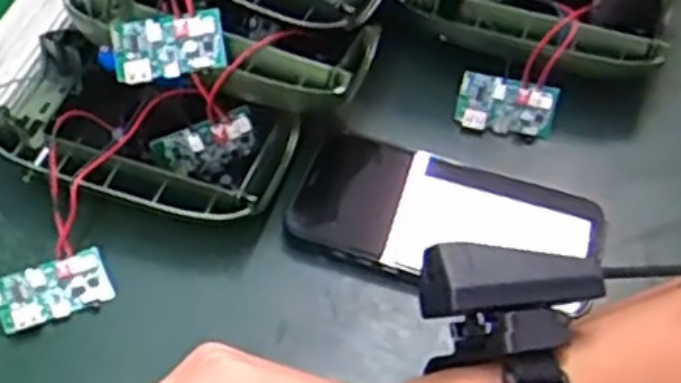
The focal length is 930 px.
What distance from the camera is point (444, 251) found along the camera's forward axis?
1.217 ft

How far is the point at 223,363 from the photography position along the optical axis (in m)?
0.32

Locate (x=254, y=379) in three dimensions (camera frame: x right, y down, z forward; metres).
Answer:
(-0.030, 0.066, 0.322)

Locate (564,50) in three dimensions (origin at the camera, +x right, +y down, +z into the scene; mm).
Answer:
(127, -80, 534)

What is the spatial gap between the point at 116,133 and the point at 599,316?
0.27 meters

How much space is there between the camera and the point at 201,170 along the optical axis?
49.8 cm

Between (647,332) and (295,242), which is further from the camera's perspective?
(295,242)

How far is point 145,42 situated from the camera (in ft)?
1.52

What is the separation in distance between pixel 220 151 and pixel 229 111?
0.02 meters

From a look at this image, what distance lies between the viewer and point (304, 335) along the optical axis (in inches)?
17.93

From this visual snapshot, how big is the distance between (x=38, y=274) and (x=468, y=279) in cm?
22.4

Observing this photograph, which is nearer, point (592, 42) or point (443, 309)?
point (443, 309)

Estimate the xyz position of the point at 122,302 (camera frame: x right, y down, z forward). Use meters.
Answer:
(-0.111, 0.057, 0.466)

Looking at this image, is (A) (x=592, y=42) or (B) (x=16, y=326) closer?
(B) (x=16, y=326)

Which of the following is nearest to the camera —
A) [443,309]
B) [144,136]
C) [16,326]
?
[443,309]

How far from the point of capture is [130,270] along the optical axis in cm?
47.6

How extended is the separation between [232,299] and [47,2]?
0.27 meters

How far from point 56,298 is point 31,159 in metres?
0.09

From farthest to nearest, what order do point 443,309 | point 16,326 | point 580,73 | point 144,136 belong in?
point 580,73
point 144,136
point 16,326
point 443,309

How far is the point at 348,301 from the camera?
0.47 meters

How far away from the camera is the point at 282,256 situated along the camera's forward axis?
48.7cm

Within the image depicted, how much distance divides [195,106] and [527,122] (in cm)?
19.3

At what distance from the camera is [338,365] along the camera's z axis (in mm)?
449
